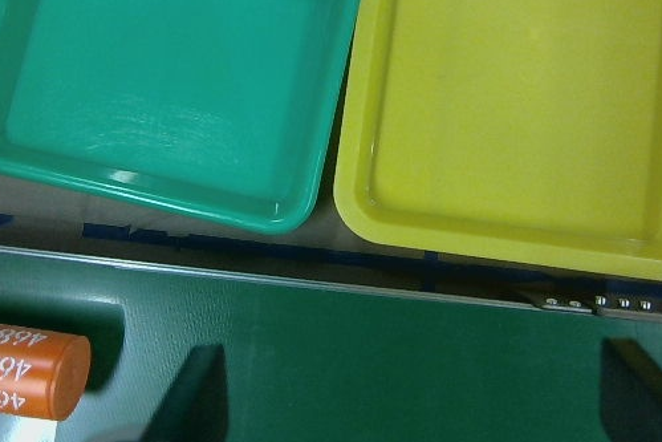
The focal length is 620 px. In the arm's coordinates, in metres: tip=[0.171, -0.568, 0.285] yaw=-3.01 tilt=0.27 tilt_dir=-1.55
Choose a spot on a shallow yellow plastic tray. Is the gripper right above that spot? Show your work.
Shallow yellow plastic tray: pixel (536, 98)
Spot straight below the gripper: (371, 275)
Gap right in the image: about 0.123 m
Gap up in the image: about 0.124 m
Image right, in the arm's axes = (cos(yaw), sin(yaw)) = (cos(-3.01), sin(-3.01)) = (-0.991, -0.131)
Image up, in the arm's axes = (-sin(yaw), cos(yaw)) = (0.131, -0.991)
Move = gap right * image right + gap up * image up = 0.123 * (-0.991, -0.131) + 0.124 * (0.131, -0.991) = (-0.106, -0.139) m
Target = tip + move = (0.171, -0.568) + (-0.106, -0.139) = (0.065, -0.707) m
Distance to move = sqrt((-0.106)^2 + (-0.139)^2) = 0.175 m
Lined up (within 0.02 m)? 0.175 >= 0.02, so no
